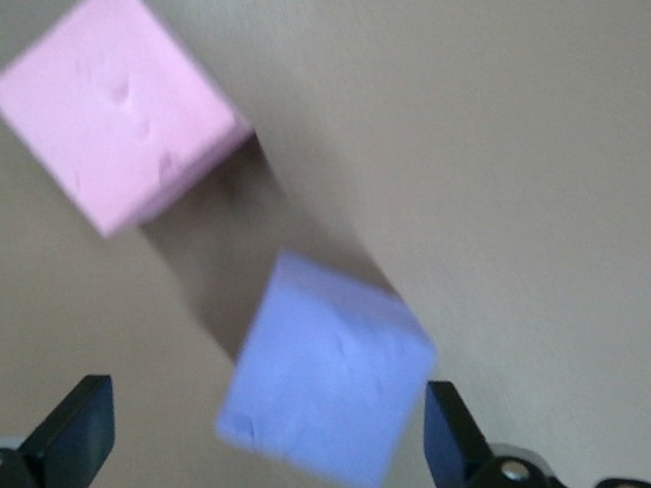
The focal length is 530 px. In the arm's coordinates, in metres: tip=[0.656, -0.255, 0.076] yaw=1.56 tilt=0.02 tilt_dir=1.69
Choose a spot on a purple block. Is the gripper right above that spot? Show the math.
Purple block: at (336, 359)
Where the gripper would land: (272, 379)
Gap right in the image ≈ 0.023 m
Gap up in the image ≈ 0.007 m
Image right, in the arm's axes = (cos(yaw), sin(yaw)) = (cos(1.56), sin(1.56)) = (0.011, 1.000)
Image up, in the arm's axes = (-sin(yaw), cos(yaw)) = (-1.000, 0.011)
Move = gap right × image right + gap up × image up = 0.023 × (0.011, 1.000) + 0.007 × (-1.000, 0.011) = (-0.007, 0.023) m
Target = tip + move = (0.656, -0.255) + (-0.007, 0.023) = (0.649, -0.232) m
Length of the move = √((-0.007)² + 0.023²) = 0.024 m
Lined up (within 0.02 m)? 0.024 ≥ 0.02, so no
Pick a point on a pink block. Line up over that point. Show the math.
Pink block: at (104, 99)
Where the gripper would land: (272, 379)
Gap right in the image ≈ -0.052 m
Gap up in the image ≈ 0.097 m
Image right, in the arm's axes = (cos(yaw), sin(yaw)) = (cos(1.56), sin(1.56)) = (0.011, 1.000)
Image up, in the arm's axes = (-sin(yaw), cos(yaw)) = (-1.000, 0.011)
Move = gap right × image right + gap up × image up = -0.052 × (0.011, 1.000) + 0.097 × (-1.000, 0.011) = (-0.098, -0.051) m
Target = tip + move = (0.656, -0.255) + (-0.098, -0.051) = (0.558, -0.306) m
Length of the move = √((-0.098)² + (-0.051)²) = 0.110 m
Lined up before moving (within 0.02 m)? 0.110 ≥ 0.02, so no
